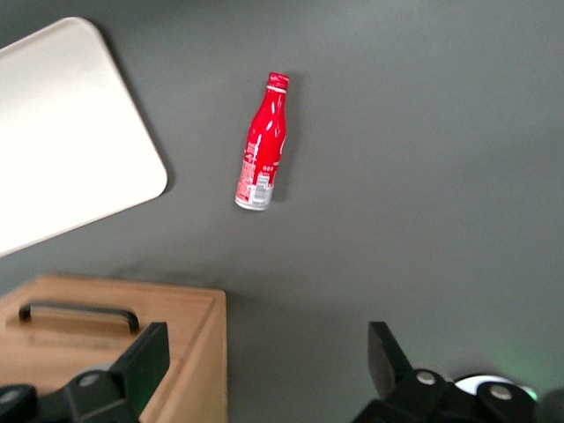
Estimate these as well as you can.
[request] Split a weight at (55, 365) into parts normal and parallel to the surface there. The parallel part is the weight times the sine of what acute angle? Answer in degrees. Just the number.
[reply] 85
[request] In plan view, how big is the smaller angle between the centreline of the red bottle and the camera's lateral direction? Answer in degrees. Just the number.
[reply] 76
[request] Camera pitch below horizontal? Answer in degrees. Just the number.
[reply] 72
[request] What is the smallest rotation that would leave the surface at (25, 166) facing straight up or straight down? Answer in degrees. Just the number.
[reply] 1
